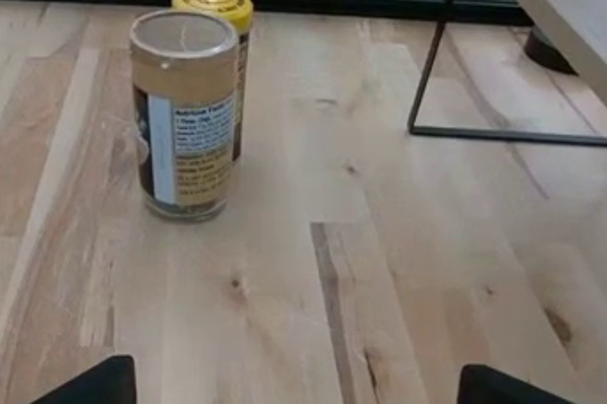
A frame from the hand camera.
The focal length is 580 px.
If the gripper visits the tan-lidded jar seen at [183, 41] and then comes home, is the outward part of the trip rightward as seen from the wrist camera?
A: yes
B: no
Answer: B
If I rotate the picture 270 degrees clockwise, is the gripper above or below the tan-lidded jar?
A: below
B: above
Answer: B
